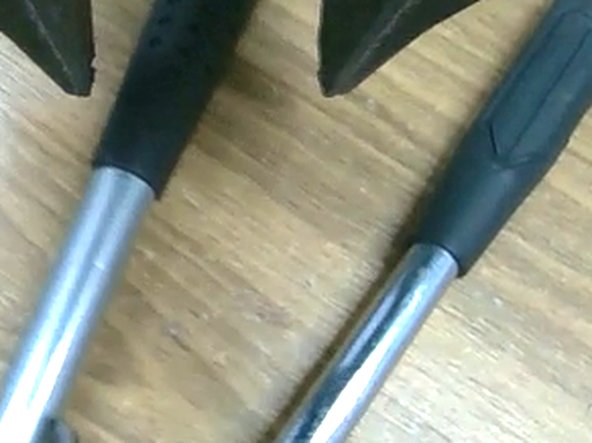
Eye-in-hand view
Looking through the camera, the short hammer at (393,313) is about 15 cm away.
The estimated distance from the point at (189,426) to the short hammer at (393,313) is 4 cm.
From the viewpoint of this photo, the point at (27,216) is 15 cm away.
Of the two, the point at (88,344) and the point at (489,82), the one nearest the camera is the point at (88,344).
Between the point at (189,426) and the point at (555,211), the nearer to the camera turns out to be the point at (189,426).
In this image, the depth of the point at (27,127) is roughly 15 cm.
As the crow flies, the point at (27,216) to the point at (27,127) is 2 cm.
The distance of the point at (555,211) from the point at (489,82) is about 3 cm.
